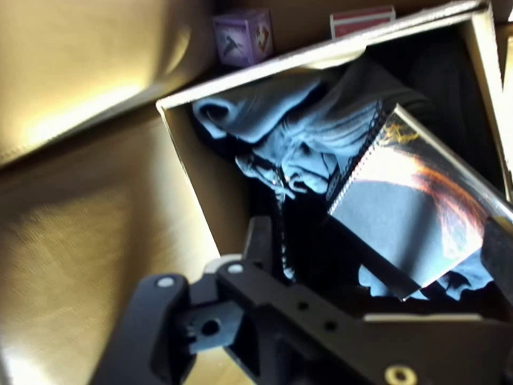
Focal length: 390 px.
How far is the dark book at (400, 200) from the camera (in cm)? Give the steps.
Physical size ~ 15.3 cm
Edges: (355, 159), (464, 259)
Size in pixels = sqrt((464 - 355)**2 + (259 - 159)**2) = 148 px
Depth = focal length * physical size / size in pixels = 390 * 15.3 / 148 = 40.3 cm
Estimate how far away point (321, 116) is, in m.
0.406
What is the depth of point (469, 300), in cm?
49.8
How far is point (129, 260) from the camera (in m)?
0.405
